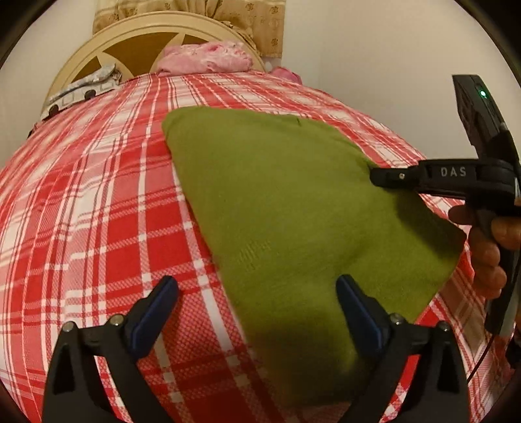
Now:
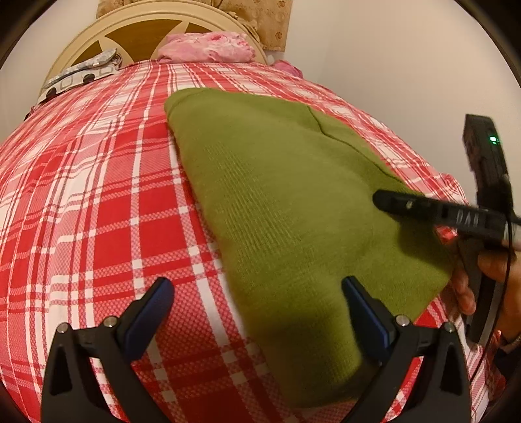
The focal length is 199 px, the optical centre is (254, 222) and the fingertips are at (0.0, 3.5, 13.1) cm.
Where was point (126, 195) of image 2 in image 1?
[133, 213]
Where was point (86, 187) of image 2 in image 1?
[95, 206]
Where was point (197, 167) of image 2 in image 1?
[197, 185]
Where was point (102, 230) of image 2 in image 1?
[112, 247]
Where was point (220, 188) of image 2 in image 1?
[221, 206]
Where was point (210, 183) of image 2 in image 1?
[211, 201]
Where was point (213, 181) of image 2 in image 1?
[214, 198]
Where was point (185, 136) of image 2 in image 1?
[186, 154]
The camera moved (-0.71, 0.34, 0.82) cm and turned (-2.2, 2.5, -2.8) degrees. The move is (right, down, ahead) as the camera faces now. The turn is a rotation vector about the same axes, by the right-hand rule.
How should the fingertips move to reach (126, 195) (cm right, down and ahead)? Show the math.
Match in image 1: (133, 213)
Lens distortion: too large to triangulate
Depth ≈ 14.5 cm
Right of the camera ≈ -11.1 cm
Down from the camera ≈ -2.3 cm
From the fingertips = (right, down, depth) - fingertips = (-11.1, -2.3, 14.5) - (0.0, 3.5, 13.1) = (-11.1, -5.8, 1.4) cm
Between the fingers? no
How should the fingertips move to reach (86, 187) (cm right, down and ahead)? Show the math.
Match in image 1: (95, 206)
Lens distortion: too large to triangulate
Depth ≈ 14.4 cm
Right of the camera ≈ -16.8 cm
Down from the camera ≈ -3.4 cm
From the fingertips = (right, down, depth) - fingertips = (-16.8, -3.4, 14.4) - (0.0, 3.5, 13.1) = (-16.8, -6.9, 1.3) cm
Between the fingers? no
